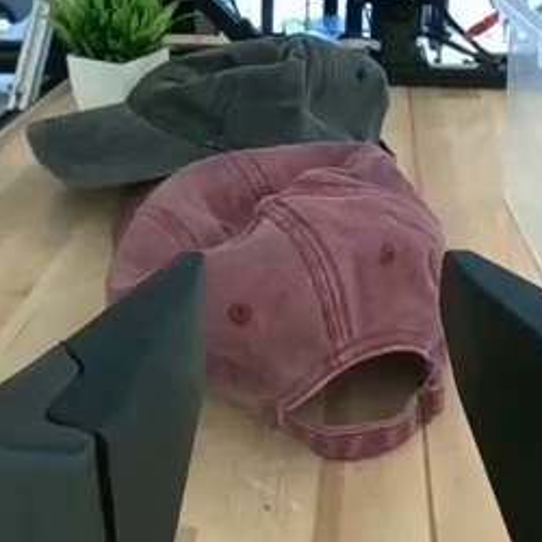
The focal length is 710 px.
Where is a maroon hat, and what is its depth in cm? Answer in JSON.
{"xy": [306, 220], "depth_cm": 28.4}
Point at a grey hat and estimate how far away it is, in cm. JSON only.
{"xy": [278, 89], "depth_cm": 46.0}
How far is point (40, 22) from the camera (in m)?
0.73
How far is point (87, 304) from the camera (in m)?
0.40
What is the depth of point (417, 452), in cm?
30.1
